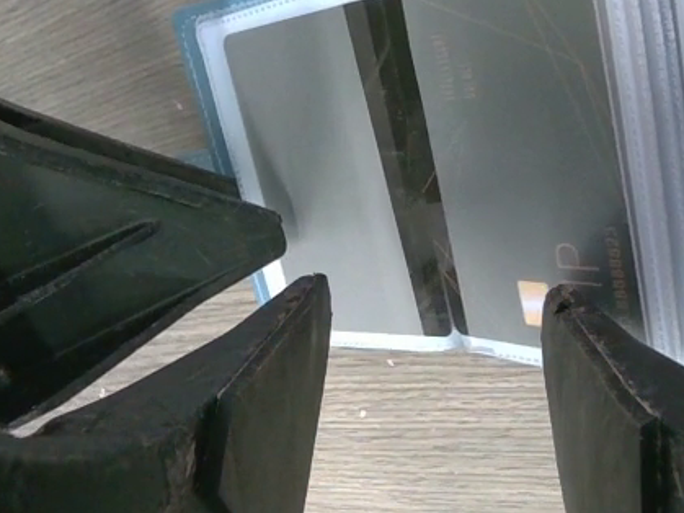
### Range to the surface at (423, 203)?
6.6in

### Report the depth value at the surface at (164, 379).
3.9in

### From where this photo was taken, how far away is the surface at (141, 477)?
2.5in

### Does the surface at (627, 36) appear deeper in the image than the surface at (464, 218)? Yes or no?
No

### Range to the surface at (170, 90)?
8.8in

